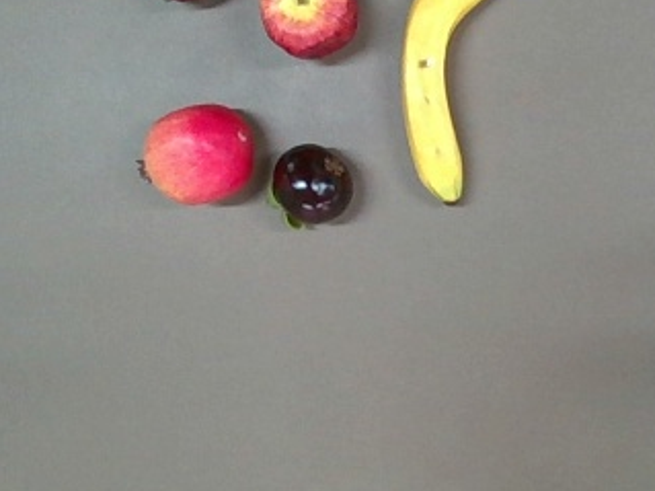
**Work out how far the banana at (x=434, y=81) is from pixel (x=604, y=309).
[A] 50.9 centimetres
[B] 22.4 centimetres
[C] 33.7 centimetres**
[B] 22.4 centimetres

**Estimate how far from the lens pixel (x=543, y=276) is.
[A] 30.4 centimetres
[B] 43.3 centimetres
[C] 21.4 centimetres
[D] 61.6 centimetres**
[D] 61.6 centimetres

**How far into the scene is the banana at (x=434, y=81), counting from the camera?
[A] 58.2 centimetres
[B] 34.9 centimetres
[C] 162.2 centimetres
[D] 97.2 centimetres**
[A] 58.2 centimetres

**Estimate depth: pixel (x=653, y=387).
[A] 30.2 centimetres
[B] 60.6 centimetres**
[B] 60.6 centimetres

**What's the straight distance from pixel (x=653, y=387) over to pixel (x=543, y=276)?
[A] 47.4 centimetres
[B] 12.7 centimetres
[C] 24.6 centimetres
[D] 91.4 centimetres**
[B] 12.7 centimetres

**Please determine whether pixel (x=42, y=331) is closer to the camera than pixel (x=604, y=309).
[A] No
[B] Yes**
[A] No

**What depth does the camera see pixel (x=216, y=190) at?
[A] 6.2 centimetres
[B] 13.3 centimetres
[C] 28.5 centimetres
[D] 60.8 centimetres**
[D] 60.8 centimetres

